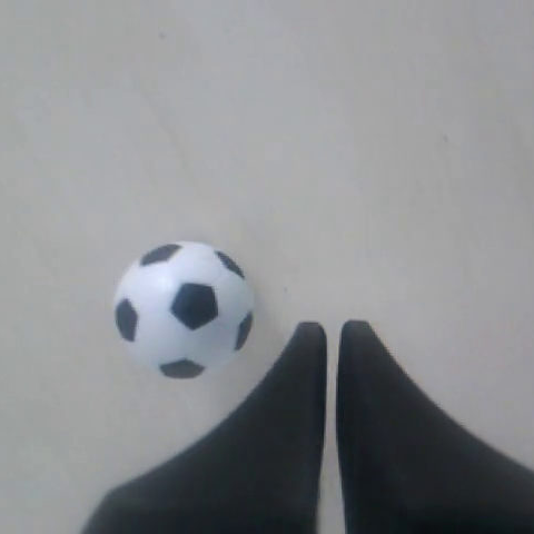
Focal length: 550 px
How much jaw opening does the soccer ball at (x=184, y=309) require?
1.2 in
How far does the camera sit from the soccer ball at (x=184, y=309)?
5.0 in
